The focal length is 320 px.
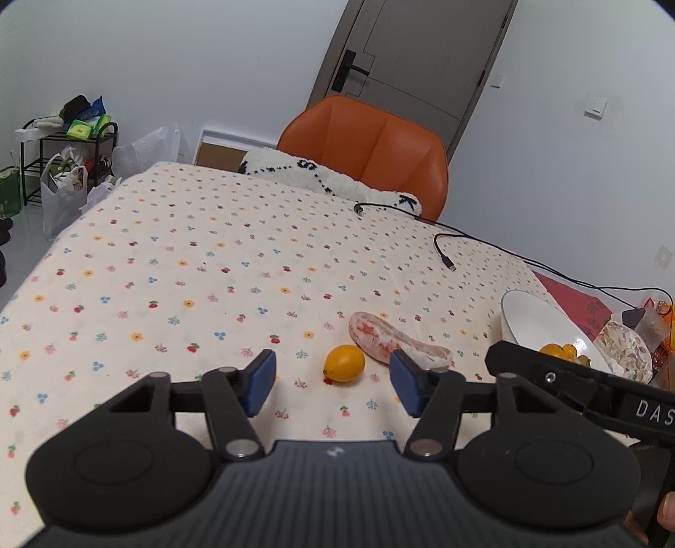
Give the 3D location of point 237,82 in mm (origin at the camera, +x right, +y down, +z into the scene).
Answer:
(-484, -985, 1274)

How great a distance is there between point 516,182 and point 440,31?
0.919 meters

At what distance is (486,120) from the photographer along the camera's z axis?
4.529 feet

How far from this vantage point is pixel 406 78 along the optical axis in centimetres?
136.2

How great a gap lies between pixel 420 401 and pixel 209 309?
6.32 inches

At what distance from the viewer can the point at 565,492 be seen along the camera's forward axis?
0.037 meters

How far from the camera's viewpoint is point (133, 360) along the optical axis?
0.497ft

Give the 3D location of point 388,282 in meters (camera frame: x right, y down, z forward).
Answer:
(0.055, 0.001, 0.323)

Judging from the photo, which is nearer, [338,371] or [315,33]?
[338,371]

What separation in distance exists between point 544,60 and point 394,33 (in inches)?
30.05

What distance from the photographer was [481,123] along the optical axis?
1.419m

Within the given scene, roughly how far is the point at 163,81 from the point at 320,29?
2.720 ft

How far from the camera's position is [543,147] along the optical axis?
1.022 metres

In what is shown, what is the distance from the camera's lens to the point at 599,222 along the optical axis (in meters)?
0.771

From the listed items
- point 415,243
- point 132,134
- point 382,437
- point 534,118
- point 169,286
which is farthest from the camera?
point 132,134

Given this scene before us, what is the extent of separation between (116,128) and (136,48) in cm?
45.2

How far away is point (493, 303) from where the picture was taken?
374 millimetres

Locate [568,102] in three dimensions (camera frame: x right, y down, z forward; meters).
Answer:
(0.963, -0.740, 0.863)

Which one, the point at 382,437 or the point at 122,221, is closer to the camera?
the point at 382,437

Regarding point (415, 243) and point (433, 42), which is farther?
point (433, 42)

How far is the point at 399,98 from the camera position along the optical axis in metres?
1.432

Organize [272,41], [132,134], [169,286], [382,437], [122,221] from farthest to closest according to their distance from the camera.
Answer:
[132,134]
[272,41]
[122,221]
[169,286]
[382,437]

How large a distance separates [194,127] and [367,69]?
93.0 cm
